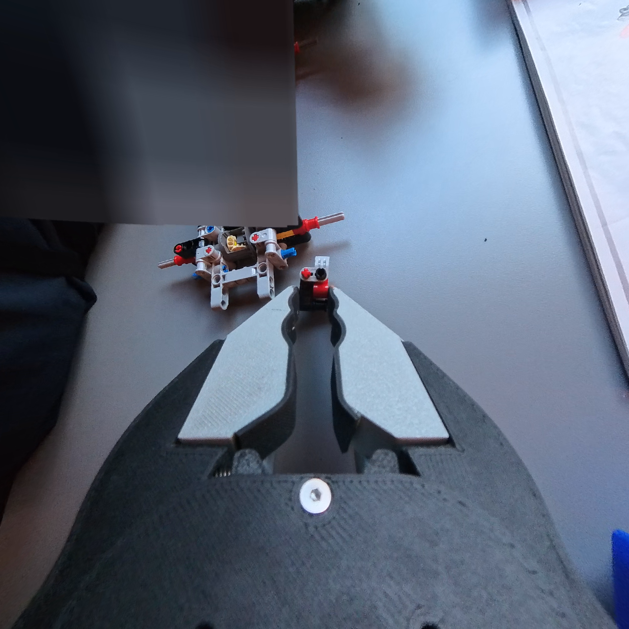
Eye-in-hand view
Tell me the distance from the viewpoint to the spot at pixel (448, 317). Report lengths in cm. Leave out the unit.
13.6

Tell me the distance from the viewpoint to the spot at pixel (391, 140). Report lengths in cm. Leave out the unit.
17.8

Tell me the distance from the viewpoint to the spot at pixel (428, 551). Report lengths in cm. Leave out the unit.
4.3

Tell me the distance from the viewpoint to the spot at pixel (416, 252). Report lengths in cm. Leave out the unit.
15.2

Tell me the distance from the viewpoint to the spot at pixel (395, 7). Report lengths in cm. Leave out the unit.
21.3

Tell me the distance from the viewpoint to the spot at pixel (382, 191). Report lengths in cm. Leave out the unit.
16.9

